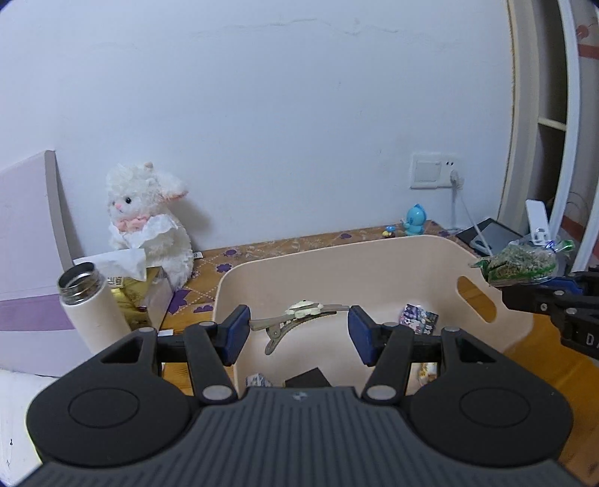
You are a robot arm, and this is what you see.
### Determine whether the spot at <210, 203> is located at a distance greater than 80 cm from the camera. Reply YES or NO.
NO.

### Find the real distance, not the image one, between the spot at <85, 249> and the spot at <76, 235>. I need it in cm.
About 4.2 cm.

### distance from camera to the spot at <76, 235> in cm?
About 48.2 cm.

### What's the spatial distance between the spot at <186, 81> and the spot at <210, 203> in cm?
About 24.9 cm.

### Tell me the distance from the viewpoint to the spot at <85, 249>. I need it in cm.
About 50.4 cm.

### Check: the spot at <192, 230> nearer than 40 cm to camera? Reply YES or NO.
NO.

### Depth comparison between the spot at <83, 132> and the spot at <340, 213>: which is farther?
The spot at <340, 213>.

